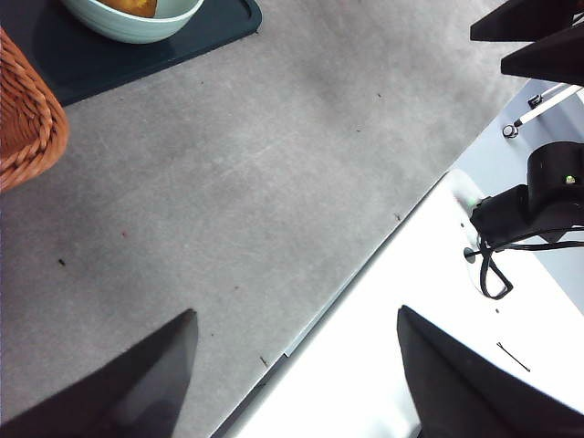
the bowl at x=116, y=25 fingertip range:
0.280 meters.
the dark tray at x=82, y=64 fingertip range:
0.302 meters.
